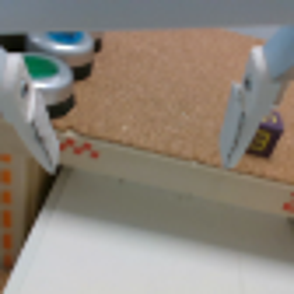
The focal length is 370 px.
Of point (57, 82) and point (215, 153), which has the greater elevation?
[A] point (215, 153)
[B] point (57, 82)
B
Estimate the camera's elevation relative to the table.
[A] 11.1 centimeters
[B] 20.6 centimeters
B
